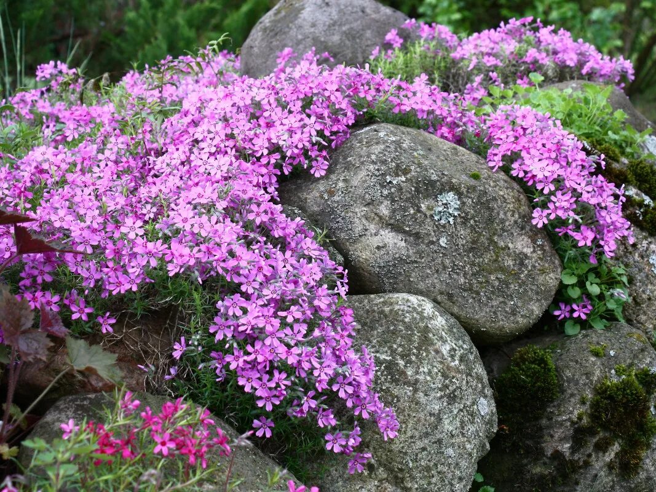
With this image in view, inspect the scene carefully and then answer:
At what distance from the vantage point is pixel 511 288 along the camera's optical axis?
3.17 meters

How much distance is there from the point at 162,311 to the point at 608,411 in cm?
204

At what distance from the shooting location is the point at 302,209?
3.19 m

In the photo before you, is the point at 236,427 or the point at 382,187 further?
the point at 382,187

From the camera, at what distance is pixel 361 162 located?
3229mm

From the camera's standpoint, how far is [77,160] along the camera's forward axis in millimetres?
3118

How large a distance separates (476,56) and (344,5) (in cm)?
109

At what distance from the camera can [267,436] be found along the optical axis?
2292 mm

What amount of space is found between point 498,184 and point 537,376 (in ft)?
3.21

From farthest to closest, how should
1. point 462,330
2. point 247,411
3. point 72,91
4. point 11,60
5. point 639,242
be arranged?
point 11,60 → point 72,91 → point 639,242 → point 462,330 → point 247,411

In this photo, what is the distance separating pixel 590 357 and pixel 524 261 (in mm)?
550

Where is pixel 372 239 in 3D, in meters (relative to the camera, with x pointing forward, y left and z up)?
(3.08, -0.21, 0.03)

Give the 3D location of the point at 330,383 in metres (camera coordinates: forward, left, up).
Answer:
(2.48, -0.01, -0.52)

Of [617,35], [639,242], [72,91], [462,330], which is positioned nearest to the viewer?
[462,330]

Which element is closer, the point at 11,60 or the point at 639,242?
the point at 639,242

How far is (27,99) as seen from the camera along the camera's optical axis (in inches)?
163

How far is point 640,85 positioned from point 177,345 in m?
10.4

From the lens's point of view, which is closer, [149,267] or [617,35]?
[149,267]

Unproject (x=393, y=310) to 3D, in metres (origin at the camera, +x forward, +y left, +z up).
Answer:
(2.83, -0.28, -0.28)

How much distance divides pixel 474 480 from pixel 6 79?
4.31m

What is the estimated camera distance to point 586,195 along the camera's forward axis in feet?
10.4

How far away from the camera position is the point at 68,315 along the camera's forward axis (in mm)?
2493

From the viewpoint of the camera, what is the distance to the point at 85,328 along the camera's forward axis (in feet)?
7.97
